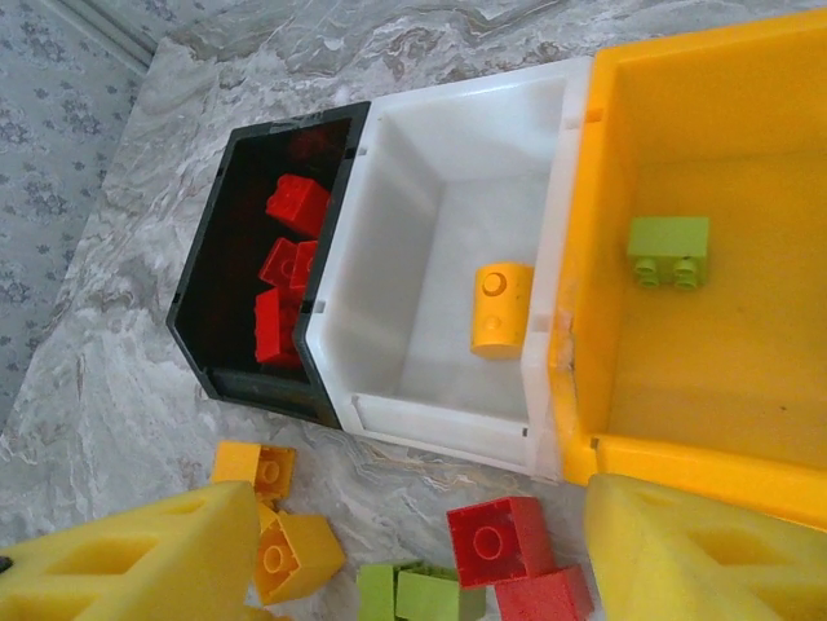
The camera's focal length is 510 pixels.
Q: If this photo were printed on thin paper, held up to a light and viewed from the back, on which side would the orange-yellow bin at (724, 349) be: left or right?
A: Left.
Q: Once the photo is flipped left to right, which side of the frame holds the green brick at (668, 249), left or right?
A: Left.
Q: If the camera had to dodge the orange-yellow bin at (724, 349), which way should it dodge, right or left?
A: Left.
